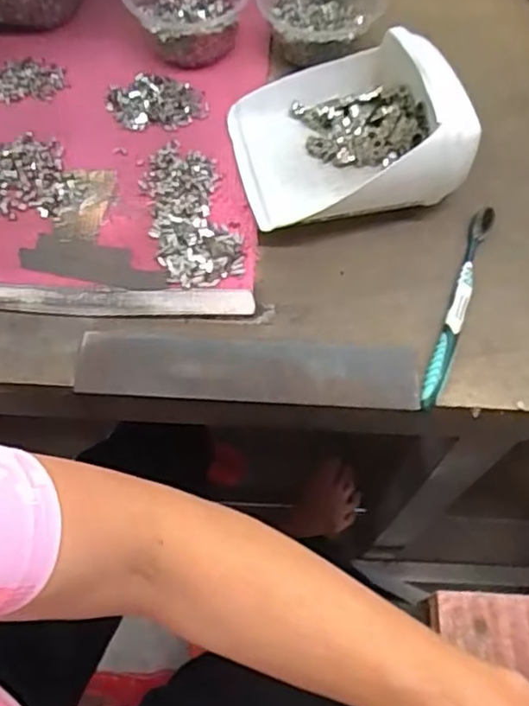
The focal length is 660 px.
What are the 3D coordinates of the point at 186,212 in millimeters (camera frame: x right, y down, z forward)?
(-62, -113, 524)

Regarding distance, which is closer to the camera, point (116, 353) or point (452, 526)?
point (116, 353)

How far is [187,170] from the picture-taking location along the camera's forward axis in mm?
542

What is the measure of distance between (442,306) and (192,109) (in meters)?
0.280

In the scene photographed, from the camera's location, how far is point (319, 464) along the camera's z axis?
3.275 feet

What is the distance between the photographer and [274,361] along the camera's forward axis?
18.99 inches

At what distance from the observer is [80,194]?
0.535 m

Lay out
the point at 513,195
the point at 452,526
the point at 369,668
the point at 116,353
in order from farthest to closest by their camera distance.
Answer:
the point at 452,526 > the point at 513,195 > the point at 116,353 > the point at 369,668

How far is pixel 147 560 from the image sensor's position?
13.46 inches

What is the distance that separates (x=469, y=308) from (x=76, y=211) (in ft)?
1.056

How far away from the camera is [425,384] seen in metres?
0.471

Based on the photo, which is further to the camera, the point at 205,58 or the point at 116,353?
the point at 205,58

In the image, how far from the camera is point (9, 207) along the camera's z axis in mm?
530

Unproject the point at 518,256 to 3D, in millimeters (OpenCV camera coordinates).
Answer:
(201, -77, 521)

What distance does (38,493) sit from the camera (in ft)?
0.995

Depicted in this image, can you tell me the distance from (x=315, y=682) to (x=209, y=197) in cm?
35.8

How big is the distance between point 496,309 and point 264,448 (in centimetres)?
56.6

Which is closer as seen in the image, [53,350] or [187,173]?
[53,350]

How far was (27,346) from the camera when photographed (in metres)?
0.490

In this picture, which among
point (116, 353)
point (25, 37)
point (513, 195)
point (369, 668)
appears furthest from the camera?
point (25, 37)

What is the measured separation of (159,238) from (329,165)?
6.23 inches

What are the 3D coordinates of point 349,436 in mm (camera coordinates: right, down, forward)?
(129, 127, 1008)

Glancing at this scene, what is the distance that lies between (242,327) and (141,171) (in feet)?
0.540
